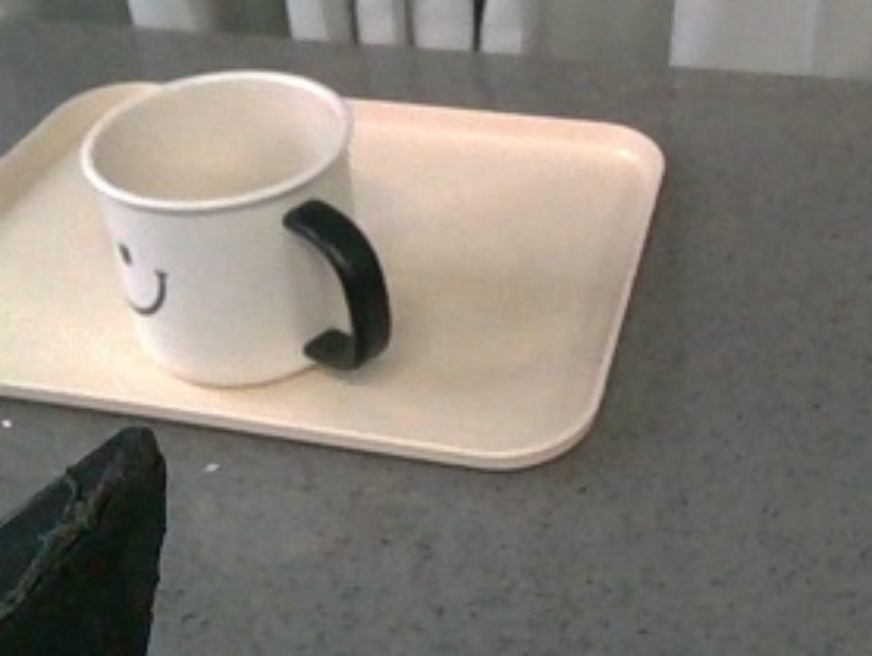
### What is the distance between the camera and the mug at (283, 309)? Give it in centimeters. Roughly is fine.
About 44 centimeters.

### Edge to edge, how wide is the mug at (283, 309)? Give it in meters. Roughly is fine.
0.09 meters or so.

